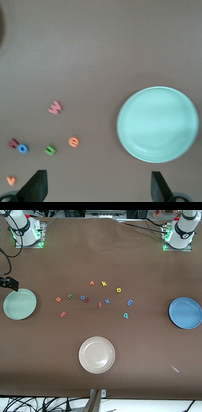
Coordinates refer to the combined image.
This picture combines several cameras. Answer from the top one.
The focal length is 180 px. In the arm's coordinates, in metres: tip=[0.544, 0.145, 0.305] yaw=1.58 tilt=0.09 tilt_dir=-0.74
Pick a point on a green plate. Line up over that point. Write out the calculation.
Green plate: pixel (157, 124)
Spot straight below the gripper: (114, 112)
Offset right in the picture ≈ 0.112 m
Offset up in the picture ≈ -0.031 m
Picture right, in the arm's axes = (cos(yaw), sin(yaw)) = (cos(1.58), sin(1.58)) = (-0.009, 1.000)
Picture up, in the arm's axes = (-sin(yaw), cos(yaw)) = (-1.000, -0.009)
Move = offset right · picture right + offset up · picture up = 0.112 · (-0.009, 1.000) + (-0.031) · (-1.000, -0.009) = (0.030, 0.112) m
Target = tip + move = (0.544, 0.145) + (0.030, 0.112) = (0.574, 0.257) m
Length of the move = √(0.030² + 0.112²) = 0.116 m
Lined up already (within 0.02 m)? 0.116 ≥ 0.02, so no
